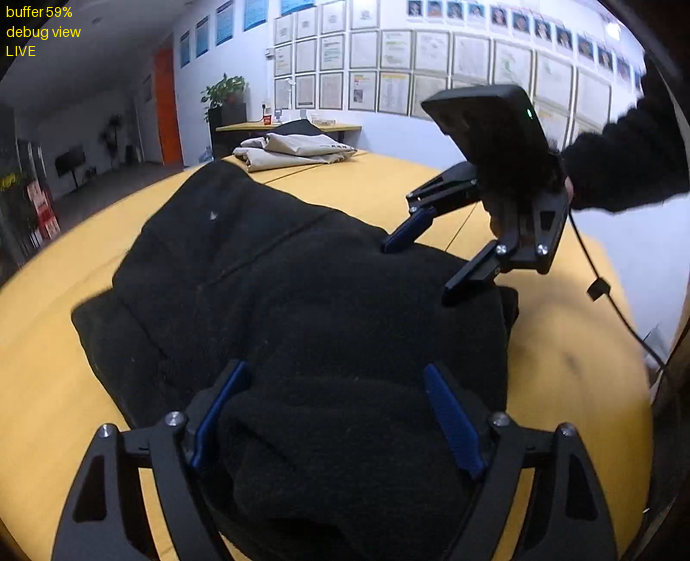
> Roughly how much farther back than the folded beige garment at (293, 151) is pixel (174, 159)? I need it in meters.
3.07 m
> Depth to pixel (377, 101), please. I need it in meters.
1.38 m
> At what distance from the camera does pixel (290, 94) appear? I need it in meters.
1.71 m
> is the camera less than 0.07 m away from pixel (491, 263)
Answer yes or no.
No
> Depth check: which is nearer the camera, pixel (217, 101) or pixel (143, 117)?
Pixel (217, 101)
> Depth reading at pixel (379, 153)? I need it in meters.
1.61 m
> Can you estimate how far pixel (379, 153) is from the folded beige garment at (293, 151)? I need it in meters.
1.25 m
